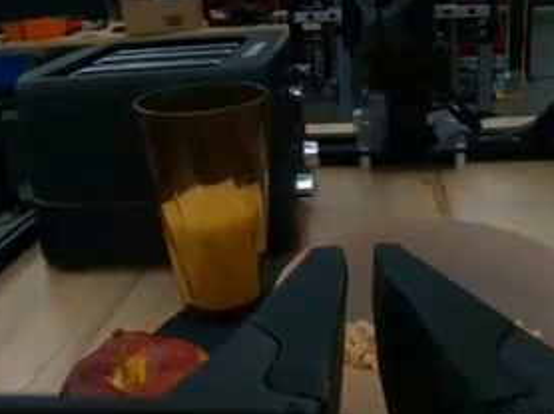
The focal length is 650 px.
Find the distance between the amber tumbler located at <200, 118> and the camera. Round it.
16 inches.

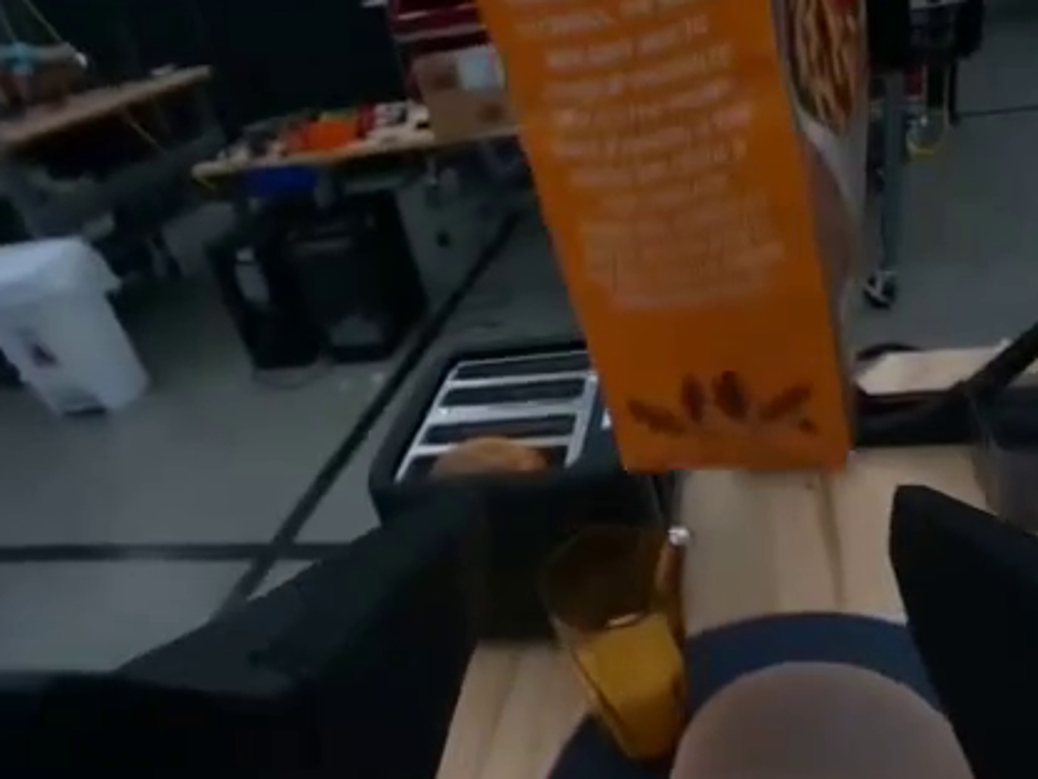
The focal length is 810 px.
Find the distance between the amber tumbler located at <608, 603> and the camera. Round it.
21 inches.

